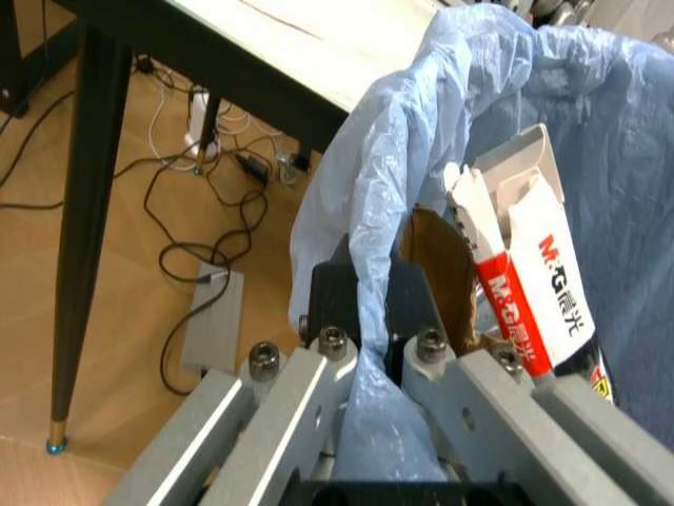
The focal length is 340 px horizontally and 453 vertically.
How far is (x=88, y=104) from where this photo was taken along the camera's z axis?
36.1 cm

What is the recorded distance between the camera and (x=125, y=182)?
3.599 feet

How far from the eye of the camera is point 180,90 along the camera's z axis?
144.3 centimetres

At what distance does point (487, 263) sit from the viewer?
0.414 ft

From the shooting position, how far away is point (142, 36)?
0.262 metres

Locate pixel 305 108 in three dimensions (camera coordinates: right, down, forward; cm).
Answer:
(-2.2, -8.9, 27.4)

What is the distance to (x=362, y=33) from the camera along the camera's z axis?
1.160ft

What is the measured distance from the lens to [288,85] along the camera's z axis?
263mm

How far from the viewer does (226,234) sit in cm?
116.6

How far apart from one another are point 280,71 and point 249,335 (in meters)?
0.832

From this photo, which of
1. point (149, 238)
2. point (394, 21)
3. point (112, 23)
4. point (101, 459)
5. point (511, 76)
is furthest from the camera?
point (149, 238)

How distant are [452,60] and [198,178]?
1.241 m

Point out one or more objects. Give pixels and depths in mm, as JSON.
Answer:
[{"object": "red-printed white carton", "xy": [527, 286], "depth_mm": 126}]

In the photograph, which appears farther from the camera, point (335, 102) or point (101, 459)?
point (101, 459)

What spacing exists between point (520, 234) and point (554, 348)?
0.038 m

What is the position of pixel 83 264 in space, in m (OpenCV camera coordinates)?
(-0.347, 0.009, 0.469)

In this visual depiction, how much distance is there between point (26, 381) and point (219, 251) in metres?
0.528

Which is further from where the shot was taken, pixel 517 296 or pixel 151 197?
pixel 151 197
